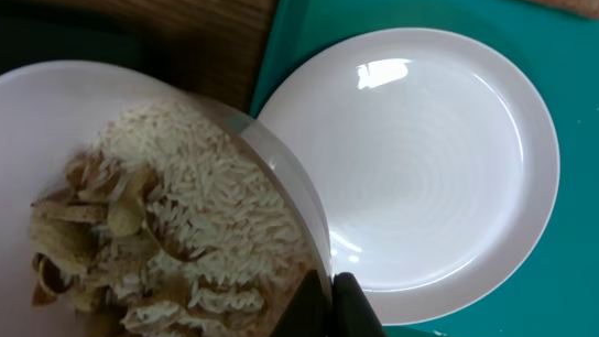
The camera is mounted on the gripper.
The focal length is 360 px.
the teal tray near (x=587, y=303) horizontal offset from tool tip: Right by 19 cm.
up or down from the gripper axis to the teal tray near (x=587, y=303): Down.
